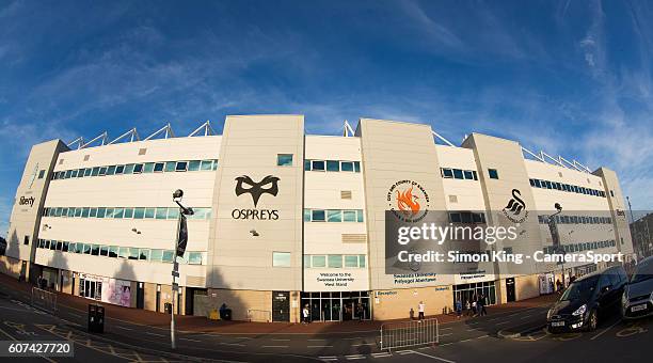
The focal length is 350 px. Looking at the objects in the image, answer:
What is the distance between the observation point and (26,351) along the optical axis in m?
16.2

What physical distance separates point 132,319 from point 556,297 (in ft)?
145

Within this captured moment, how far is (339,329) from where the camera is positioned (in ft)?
91.1

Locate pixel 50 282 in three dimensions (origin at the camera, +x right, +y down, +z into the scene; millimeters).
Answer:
(-36303, 13271, 45500)

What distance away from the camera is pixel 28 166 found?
52.1 metres

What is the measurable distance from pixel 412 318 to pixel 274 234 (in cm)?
1484

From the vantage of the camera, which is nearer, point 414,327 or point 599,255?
point 414,327

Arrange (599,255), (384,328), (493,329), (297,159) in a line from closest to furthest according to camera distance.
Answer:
(493,329)
(384,328)
(297,159)
(599,255)

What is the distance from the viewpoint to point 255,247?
32344 millimetres

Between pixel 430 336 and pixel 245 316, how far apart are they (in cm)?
1671

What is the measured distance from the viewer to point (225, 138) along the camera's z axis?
35906 millimetres

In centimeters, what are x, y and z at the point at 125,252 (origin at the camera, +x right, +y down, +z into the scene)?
(-2180, 769, 3747)

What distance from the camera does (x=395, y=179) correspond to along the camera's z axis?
115ft

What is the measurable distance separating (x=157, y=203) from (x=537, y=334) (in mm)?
34785

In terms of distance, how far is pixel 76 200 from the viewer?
42750mm

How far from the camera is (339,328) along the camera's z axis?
28.2 meters

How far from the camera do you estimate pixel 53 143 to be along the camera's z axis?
4875 centimetres

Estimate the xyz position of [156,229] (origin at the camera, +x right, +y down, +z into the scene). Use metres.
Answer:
(-17.72, 4.94, 36.00)

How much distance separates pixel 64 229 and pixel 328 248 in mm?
34701

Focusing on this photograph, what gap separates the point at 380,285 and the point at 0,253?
61.3 meters

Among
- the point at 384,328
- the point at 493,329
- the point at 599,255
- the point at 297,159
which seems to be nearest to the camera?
the point at 493,329

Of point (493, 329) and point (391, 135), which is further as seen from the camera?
point (391, 135)
